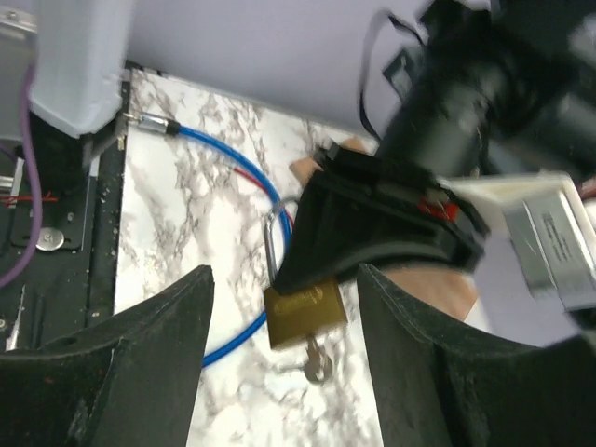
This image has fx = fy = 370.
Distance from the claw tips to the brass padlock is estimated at 9.0 centimetres.
